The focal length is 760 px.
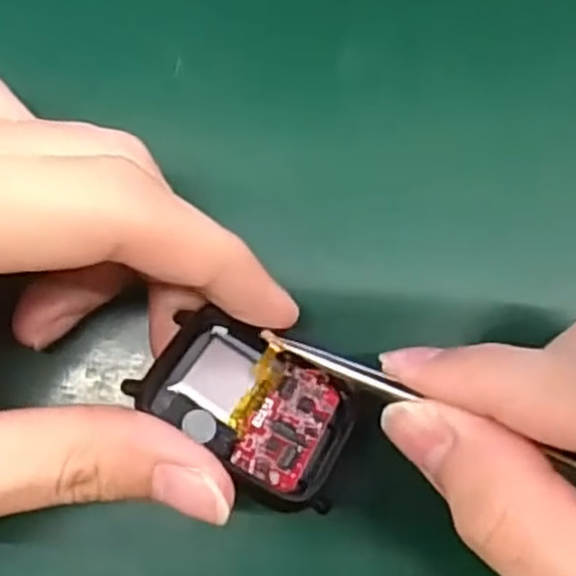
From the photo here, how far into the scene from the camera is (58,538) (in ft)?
0.567

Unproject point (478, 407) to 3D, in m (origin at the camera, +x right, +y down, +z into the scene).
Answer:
(0.036, 0.023, 0.145)

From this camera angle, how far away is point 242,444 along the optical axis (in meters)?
0.154

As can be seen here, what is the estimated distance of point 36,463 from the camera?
0.443 ft

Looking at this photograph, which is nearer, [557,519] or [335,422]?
[557,519]

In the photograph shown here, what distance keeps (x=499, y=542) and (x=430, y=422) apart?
27 mm

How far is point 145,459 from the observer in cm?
13.9

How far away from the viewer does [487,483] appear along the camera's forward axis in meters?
0.137

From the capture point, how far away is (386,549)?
0.177m

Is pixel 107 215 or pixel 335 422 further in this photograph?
pixel 335 422

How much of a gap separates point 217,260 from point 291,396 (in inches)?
1.38

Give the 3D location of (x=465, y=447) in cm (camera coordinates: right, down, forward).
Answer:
(3.4, 3.1, 14.3)

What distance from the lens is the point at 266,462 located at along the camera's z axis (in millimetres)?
154

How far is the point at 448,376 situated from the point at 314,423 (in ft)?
0.100

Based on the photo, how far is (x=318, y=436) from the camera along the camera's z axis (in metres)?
0.161

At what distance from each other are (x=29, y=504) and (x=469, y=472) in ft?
0.274

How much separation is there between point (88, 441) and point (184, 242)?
42 millimetres

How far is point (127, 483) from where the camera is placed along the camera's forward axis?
0.140 meters

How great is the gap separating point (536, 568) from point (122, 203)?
0.098 meters

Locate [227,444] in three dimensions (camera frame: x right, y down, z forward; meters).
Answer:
(-0.013, 0.032, 0.152)
